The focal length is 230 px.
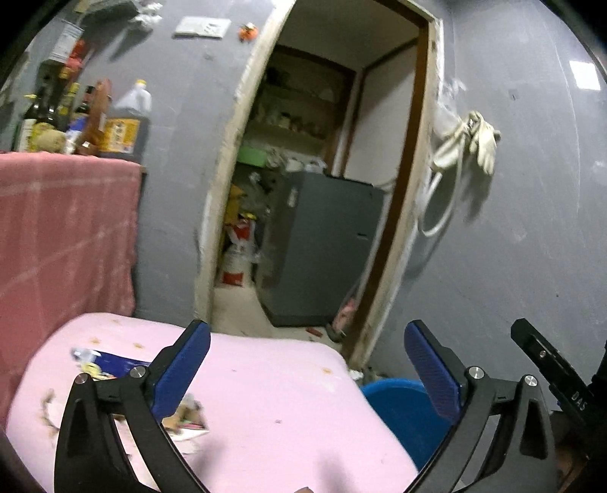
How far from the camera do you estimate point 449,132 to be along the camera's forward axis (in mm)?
663

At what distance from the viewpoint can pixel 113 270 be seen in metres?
0.404

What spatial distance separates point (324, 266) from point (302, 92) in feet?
5.209

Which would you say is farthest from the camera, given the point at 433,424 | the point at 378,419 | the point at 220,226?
the point at 220,226

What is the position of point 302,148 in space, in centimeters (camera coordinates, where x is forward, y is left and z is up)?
(189.1, 2.3, 94.5)

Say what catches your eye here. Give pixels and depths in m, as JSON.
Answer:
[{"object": "pink cloth", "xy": [265, 386], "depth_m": 0.261}]

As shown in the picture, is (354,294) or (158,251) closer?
(158,251)

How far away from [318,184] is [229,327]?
2.862 ft

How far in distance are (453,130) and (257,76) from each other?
2.358 ft

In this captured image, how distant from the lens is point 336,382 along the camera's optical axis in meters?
0.291

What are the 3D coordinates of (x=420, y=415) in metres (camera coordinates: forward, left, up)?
(0.393, -0.266, -0.369)

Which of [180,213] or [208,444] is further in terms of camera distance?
[180,213]

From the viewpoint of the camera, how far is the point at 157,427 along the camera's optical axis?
4.1 cm

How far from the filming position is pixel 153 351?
248 millimetres

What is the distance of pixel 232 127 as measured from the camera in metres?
0.583

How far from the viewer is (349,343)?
1.092m

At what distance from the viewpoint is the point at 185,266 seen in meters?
0.657

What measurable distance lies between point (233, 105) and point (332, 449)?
0.787 metres
